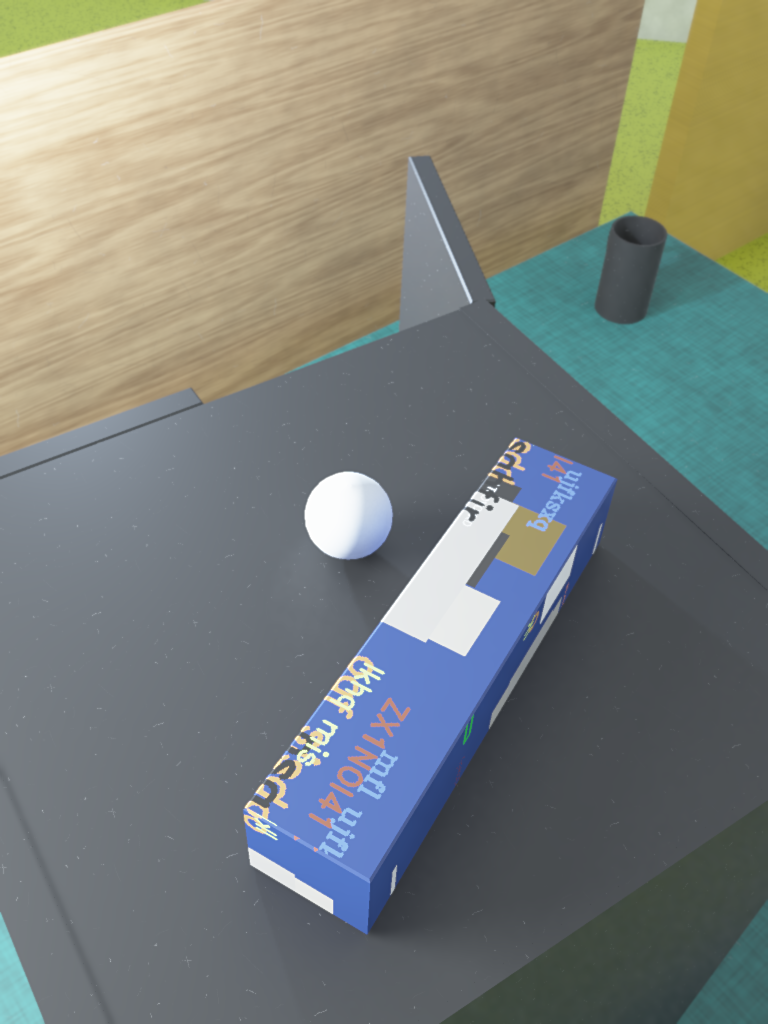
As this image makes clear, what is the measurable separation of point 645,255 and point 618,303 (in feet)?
0.24

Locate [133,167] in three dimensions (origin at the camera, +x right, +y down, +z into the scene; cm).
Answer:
(-24.3, -33.4, 103.4)

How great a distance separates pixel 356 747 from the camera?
339mm

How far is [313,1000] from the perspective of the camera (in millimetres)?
325

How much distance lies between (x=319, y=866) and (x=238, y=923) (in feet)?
0.13

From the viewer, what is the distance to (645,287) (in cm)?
131.5

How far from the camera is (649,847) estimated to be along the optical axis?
36.2cm

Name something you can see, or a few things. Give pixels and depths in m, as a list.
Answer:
- mug [630,269]: 1.292 m
- box [426,687]: 0.355 m

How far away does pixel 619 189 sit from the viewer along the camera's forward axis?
3037mm

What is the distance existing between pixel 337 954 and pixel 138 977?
0.06 m

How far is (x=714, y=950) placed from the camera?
557 mm

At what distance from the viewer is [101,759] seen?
378mm

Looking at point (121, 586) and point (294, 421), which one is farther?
point (294, 421)

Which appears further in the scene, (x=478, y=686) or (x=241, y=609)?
(x=241, y=609)

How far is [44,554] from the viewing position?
44.0cm

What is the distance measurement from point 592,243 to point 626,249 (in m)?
0.20

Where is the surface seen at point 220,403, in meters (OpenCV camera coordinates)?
(-0.078, -0.051, 0.506)

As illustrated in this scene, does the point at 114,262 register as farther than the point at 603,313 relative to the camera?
No
